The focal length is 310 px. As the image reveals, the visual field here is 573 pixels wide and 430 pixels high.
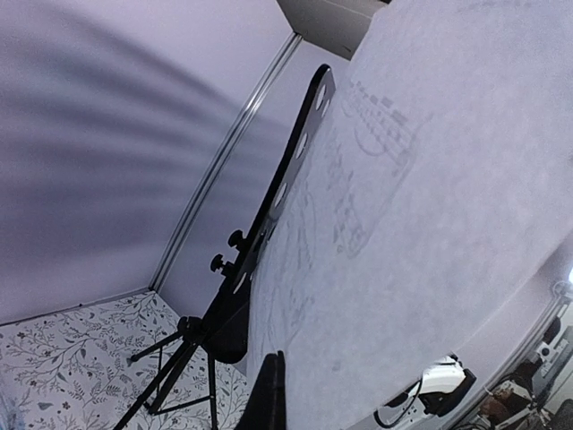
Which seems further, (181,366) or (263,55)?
(263,55)

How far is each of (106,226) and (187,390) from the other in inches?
17.76

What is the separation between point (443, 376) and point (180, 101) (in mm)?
769

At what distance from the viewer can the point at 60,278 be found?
0.571 meters

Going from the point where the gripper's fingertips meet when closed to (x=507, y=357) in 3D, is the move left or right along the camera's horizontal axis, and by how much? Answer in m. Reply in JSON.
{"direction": "right", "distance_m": 0.622}

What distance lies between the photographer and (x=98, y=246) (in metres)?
0.645

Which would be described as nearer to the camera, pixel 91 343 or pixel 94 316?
pixel 91 343

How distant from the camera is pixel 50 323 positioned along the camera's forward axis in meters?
0.552

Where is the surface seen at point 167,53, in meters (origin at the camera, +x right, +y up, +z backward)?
(-0.230, 0.312, -0.520)

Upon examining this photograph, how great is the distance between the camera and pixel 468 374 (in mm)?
452

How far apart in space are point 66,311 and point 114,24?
67.4cm

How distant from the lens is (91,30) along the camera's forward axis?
1.177 feet

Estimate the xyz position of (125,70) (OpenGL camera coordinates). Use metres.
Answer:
(-0.286, 0.255, -0.463)

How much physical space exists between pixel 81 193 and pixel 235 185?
45.1 centimetres

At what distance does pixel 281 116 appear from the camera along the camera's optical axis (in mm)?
845

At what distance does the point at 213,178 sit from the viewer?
2.962 feet

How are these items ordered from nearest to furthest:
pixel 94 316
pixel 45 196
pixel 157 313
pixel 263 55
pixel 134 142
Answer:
pixel 45 196 < pixel 134 142 < pixel 94 316 < pixel 263 55 < pixel 157 313

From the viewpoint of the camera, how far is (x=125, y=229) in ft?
2.336

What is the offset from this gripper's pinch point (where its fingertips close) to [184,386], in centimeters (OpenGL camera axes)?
(-25.1, -39.3, -56.4)

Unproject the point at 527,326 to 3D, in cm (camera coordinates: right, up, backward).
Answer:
(67.0, -31.8, -61.0)

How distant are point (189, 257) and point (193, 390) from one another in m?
0.416

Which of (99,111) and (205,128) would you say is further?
(205,128)

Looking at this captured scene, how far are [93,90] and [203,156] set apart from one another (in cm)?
42.5

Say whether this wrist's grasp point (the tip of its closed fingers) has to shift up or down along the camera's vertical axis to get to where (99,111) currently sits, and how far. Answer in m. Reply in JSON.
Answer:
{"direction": "up", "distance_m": 0.233}

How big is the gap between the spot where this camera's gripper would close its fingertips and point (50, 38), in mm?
508

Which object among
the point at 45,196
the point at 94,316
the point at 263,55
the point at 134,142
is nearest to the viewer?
the point at 45,196

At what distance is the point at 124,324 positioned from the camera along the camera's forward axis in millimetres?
724
